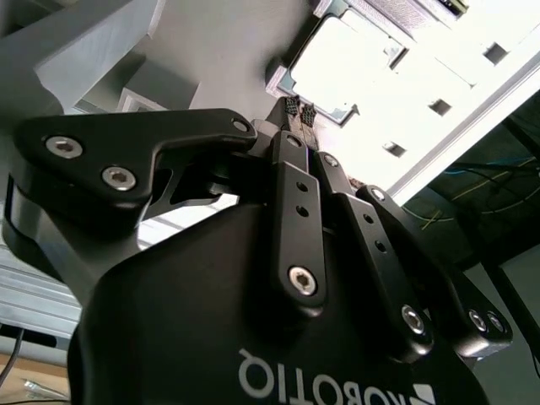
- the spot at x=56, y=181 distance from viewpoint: 68 mm
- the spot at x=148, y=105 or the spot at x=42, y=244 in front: The spot at x=42, y=244
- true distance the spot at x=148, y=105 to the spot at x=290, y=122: 82 mm
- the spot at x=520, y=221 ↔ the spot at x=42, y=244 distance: 1722 mm
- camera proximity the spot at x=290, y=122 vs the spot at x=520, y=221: The spot at x=290, y=122
